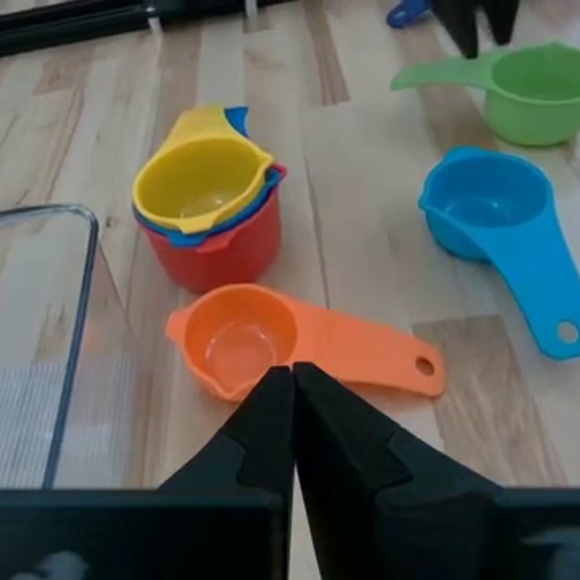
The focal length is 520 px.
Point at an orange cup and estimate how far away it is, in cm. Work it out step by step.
Location: (244, 331)
Endpoints: (176, 343), (415, 338)
Apparent size = √((415 − 176)² + (343 − 338)²) = 239 px
Physical size ≈ 11.7 cm
Distance = focal length × physical size ÷ apparent size = 520 × 11.7 ÷ 239 = 25.5 cm
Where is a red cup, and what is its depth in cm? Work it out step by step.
Location: (232, 256)
Endpoints: (161, 264), (279, 227)
Apparent size = √((279 − 161)² + (264 − 227)²) = 124 px
Physical size ≈ 7.0 cm
Distance = focal length × physical size ÷ apparent size = 520 × 7.0 ÷ 124 = 29.4 cm
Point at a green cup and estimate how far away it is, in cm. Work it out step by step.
Location: (545, 81)
Endpoints: (502, 51), (514, 142)
Apparent size = √((514 − 502)² + (142 − 51)²) = 92 px
Physical size ≈ 6.2 cm
Distance = focal length × physical size ÷ apparent size = 520 × 6.2 ÷ 92 = 35.0 cm
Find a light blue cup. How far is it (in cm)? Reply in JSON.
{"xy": [487, 195], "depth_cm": 31.1}
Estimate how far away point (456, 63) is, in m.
0.364
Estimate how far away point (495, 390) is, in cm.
24.6
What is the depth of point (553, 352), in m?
0.233
